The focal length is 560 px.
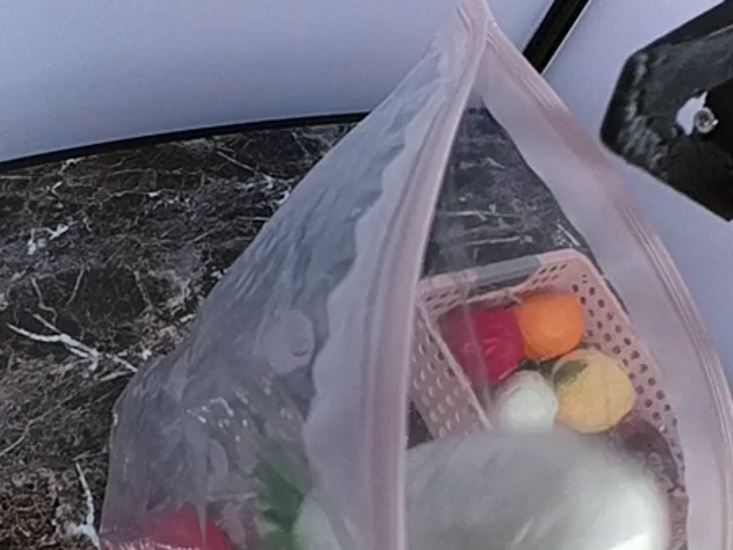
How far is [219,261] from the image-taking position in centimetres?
47.3

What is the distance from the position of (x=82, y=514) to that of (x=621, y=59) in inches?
30.56

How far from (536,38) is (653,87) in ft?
2.504

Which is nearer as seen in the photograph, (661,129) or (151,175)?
(661,129)

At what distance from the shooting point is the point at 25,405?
34.1cm

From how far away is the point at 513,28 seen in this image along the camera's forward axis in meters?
0.710

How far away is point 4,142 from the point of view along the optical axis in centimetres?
46.0

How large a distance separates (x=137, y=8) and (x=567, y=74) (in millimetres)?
581

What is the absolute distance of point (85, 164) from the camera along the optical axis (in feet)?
1.595

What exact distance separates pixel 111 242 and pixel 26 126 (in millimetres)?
162

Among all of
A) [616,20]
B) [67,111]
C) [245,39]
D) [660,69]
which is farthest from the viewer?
[616,20]

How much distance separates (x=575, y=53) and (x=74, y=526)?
79.8 centimetres

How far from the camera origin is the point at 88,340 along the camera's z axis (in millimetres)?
388

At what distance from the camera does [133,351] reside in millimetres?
396

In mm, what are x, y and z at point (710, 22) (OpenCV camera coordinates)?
(57, -43, 74)

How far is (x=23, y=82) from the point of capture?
0.427 m

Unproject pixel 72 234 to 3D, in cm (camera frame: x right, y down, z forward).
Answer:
(-25.3, -3.6, 43.6)

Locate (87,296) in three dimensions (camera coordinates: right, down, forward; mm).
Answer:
(-222, 16, 408)

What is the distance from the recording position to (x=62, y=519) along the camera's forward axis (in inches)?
12.04

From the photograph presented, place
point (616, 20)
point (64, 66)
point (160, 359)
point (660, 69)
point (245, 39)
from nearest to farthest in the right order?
1. point (660, 69)
2. point (160, 359)
3. point (64, 66)
4. point (245, 39)
5. point (616, 20)

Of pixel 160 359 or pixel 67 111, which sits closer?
pixel 160 359

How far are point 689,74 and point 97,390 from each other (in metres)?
0.399

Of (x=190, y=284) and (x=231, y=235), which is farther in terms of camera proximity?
(x=231, y=235)
